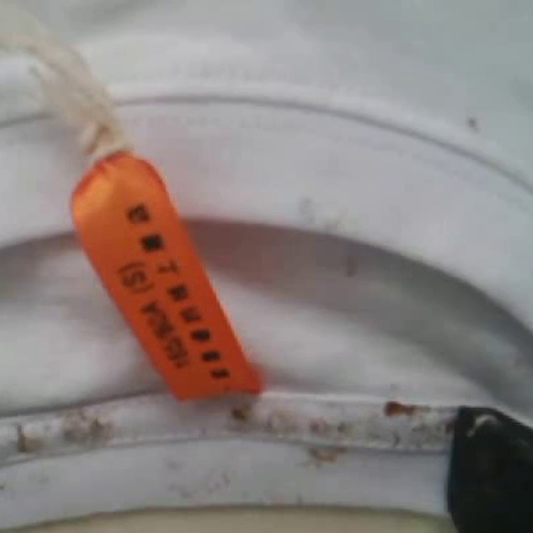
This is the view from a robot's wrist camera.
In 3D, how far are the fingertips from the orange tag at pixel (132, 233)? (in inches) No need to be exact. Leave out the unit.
2
